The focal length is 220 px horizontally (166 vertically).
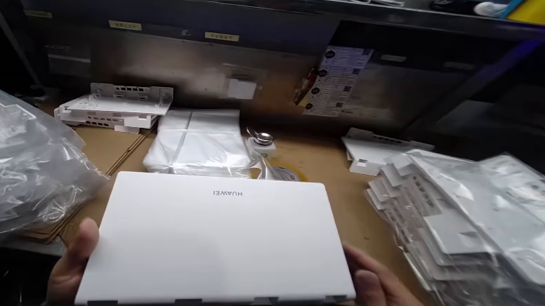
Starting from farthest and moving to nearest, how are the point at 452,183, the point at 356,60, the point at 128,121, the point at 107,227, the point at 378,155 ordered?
the point at 378,155 > the point at 356,60 > the point at 128,121 > the point at 452,183 > the point at 107,227

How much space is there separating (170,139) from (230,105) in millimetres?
228

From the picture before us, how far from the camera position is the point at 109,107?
1.439 feet

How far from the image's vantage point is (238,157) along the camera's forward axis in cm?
47.0

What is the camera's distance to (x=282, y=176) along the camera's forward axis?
1.575ft

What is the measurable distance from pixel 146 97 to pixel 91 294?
557mm

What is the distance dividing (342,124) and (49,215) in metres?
0.73

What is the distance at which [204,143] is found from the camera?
1.559 ft

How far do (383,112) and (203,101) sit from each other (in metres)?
0.51

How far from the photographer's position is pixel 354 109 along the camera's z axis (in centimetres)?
68.0

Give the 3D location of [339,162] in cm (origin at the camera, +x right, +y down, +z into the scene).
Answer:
(16.1, 3.1, 62.8)

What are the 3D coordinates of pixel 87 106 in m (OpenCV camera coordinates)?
(-0.436, -0.147, 0.427)

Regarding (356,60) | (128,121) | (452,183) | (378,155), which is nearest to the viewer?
(452,183)

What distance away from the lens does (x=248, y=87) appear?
1.826ft

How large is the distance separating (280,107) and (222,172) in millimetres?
318

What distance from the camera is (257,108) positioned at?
0.63 meters

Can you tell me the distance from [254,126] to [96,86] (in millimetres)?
474

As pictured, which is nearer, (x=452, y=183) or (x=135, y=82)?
(x=452, y=183)

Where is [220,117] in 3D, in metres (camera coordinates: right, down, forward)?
(-0.142, -0.130, 0.589)

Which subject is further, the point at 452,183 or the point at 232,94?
the point at 232,94

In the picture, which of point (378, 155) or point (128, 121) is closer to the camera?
point (128, 121)

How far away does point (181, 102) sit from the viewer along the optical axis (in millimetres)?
573

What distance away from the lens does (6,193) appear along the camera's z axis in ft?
0.58
